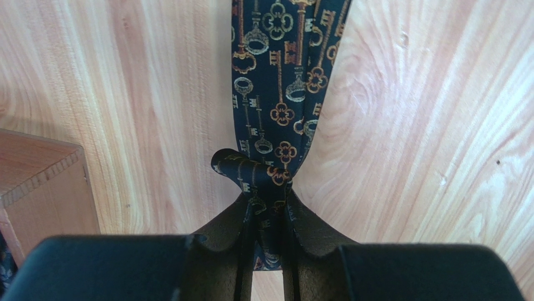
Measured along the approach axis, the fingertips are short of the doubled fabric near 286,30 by 0.8 in.
